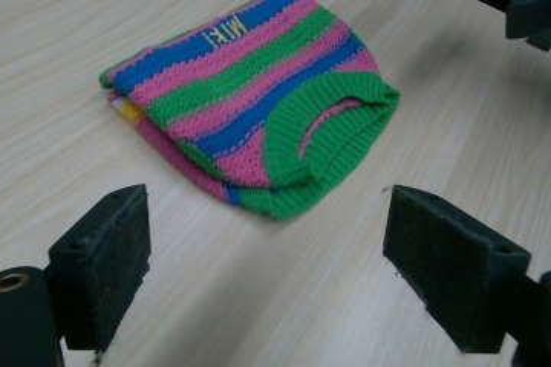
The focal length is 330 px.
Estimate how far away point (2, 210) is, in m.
0.156
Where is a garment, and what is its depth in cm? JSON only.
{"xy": [257, 98], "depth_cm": 19.9}
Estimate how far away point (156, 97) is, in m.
0.174
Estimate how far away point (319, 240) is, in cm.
17.4
